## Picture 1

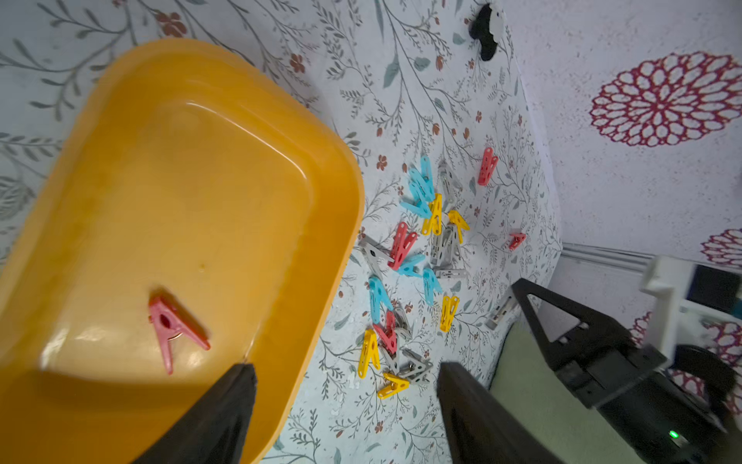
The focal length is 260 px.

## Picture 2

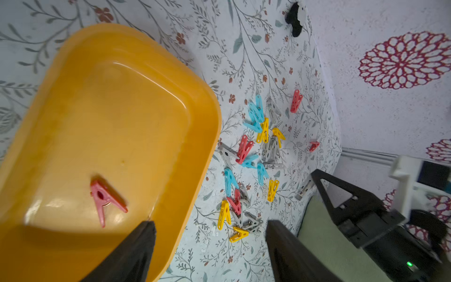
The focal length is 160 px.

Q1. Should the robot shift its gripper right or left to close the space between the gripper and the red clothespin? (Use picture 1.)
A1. right

